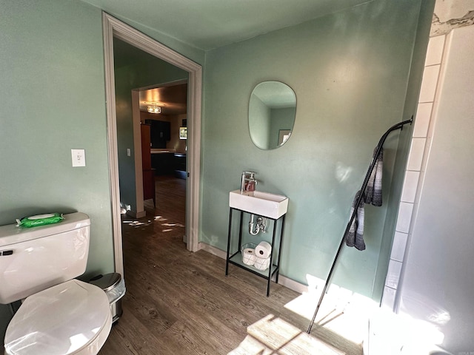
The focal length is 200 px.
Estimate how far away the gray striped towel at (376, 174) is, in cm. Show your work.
Edge pixels: (381, 149), (380, 206)
True size ≈ 35.8 cm
Size in pixels = sqrt((381 - 380)^2 + (206 - 149)^2) = 57 px
Distance from the camera = focal length * true size / size in pixels = 200 * 35.8 / 57 = 125.6 cm
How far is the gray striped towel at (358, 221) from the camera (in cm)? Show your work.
Edge pixels: (358, 190), (360, 251)
True size ≈ 40.2 cm
Size in pixels = sqrt((360 - 358)^2 + (251 - 190)^2) = 61 px
Distance from the camera = focal length * true size / size in pixels = 200 * 40.2 / 61 = 131.8 cm
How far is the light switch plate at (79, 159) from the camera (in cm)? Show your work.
Edge pixels: (78, 149), (78, 167)
True size ≈ 12.2 cm
Size in pixels = 167 - 149 = 18 px
Distance from the camera = focal length * true size / size in pixels = 200 * 12.2 / 18 = 135.6 cm
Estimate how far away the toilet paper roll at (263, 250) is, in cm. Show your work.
Edge pixels: (263, 241), (263, 258)
True size ≈ 16.0 cm
Size in pixels = 258 - 241 = 17 px
Distance from the camera = focal length * true size / size in pixels = 200 * 16.0 / 17 = 188.2 cm
